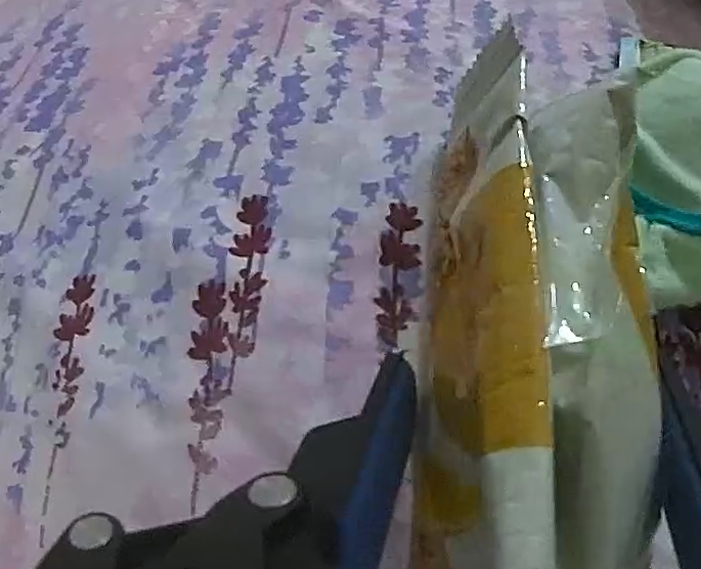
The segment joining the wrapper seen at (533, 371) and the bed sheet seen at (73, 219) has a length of 5.4 in.
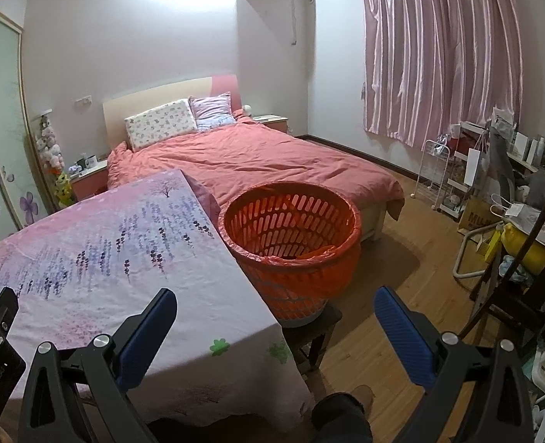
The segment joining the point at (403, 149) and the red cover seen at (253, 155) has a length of 66.4 in.
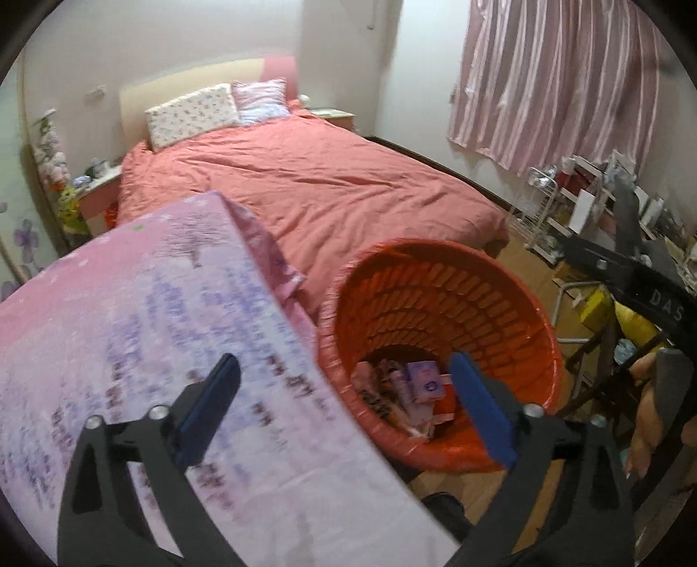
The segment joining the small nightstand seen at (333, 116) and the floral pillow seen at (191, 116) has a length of 46.7 in.
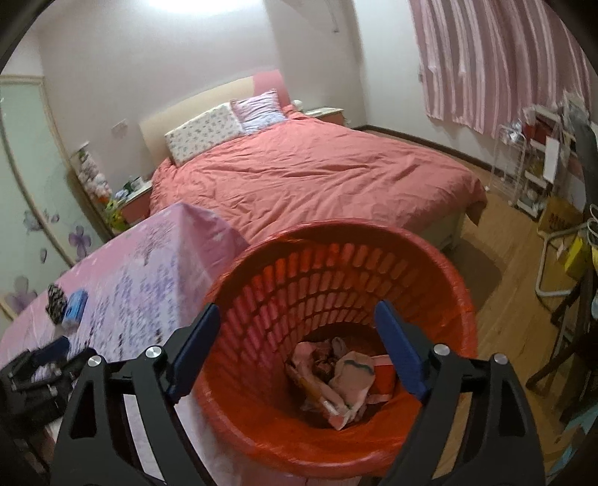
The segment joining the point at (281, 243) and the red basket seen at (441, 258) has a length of 7.5 in.
